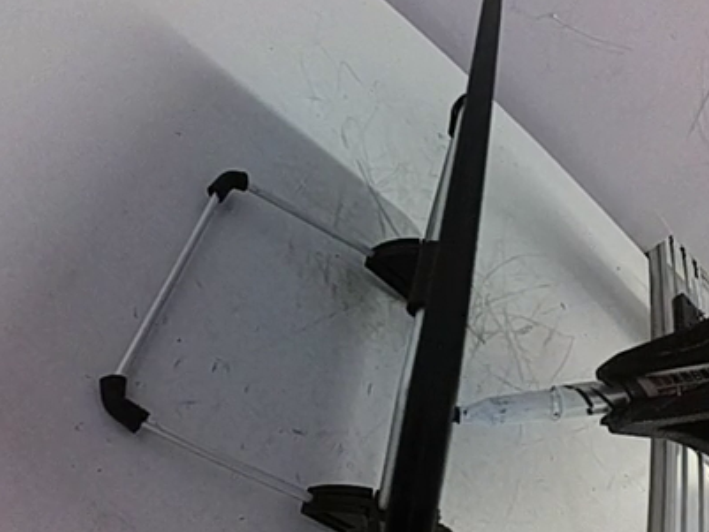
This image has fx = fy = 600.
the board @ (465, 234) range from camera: 9.3 cm
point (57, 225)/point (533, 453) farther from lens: Point (533, 453)
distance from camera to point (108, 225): 28.0 cm
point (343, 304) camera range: 34.4 cm
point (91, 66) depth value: 32.4 cm
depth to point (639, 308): 58.0 cm
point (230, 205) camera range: 33.4 cm
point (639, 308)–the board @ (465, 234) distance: 56.3 cm
